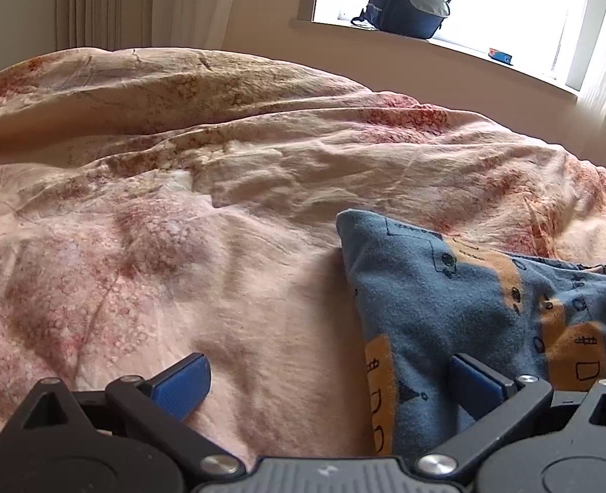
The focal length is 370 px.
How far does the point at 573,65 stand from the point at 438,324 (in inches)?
90.54

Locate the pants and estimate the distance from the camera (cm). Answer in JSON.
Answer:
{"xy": [465, 320], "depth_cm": 14.9}

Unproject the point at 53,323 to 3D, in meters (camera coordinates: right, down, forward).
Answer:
(-0.125, 0.036, 0.153)

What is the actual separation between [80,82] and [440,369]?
422mm

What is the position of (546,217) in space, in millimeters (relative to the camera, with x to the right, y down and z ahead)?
(205, -27, 267)

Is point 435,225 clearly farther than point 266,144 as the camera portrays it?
No

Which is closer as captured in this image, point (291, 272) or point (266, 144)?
point (291, 272)

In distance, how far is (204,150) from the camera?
0.960 feet

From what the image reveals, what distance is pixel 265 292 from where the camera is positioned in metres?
0.194

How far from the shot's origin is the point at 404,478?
5.3 centimetres

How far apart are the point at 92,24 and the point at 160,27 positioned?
402mm

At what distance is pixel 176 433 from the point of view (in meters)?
0.069

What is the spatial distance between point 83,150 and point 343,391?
31.1cm

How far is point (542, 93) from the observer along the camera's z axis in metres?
1.264

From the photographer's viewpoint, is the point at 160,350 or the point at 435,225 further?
the point at 435,225

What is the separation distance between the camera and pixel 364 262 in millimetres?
180

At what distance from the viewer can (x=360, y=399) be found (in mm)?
150

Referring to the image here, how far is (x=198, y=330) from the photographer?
0.554ft

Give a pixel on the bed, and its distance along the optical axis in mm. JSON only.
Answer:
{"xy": [175, 230], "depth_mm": 214}
